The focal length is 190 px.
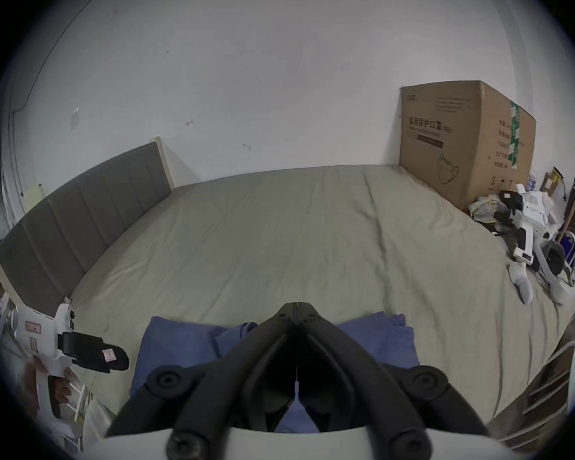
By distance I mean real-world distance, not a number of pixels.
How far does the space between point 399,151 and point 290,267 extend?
1044 mm

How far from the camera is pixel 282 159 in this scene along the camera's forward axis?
40.55 inches

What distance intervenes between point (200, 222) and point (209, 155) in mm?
611

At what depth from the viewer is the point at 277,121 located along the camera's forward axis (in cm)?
90.9

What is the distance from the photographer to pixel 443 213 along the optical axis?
1.595 feet

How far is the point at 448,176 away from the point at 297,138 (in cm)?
78.9

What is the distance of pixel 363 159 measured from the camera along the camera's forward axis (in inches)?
39.23

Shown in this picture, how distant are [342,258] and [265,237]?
21.4cm

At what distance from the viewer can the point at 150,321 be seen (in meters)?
0.291

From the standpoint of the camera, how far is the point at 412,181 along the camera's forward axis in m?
0.735

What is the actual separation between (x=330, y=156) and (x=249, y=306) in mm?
942

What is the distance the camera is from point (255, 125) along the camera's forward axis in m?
0.923

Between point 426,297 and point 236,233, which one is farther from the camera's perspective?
point 236,233

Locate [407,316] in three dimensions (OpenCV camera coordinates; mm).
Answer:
(202, 149, 251)

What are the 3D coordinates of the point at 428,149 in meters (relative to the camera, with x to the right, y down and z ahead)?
(0.663, -0.382, 0.652)

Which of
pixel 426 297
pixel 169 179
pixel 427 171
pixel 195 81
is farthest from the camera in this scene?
pixel 169 179

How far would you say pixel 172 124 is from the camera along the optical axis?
90.1cm

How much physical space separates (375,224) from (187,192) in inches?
38.05

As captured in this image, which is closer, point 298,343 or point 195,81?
point 298,343

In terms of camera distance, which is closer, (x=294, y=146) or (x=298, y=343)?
(x=298, y=343)

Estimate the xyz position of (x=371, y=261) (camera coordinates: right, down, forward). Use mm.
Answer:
(181, 69, 374)

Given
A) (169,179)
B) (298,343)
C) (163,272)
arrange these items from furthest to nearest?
(169,179) → (163,272) → (298,343)

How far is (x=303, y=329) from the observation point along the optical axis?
3.17 inches
